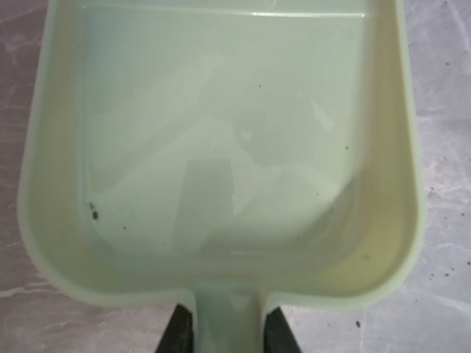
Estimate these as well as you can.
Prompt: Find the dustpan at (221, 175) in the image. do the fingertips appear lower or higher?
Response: lower

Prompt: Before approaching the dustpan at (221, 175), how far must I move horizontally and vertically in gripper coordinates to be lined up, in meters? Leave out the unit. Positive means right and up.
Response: -0.001, 0.029

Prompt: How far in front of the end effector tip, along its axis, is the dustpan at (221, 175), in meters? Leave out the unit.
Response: 0.030

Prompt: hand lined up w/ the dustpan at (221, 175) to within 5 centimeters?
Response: yes

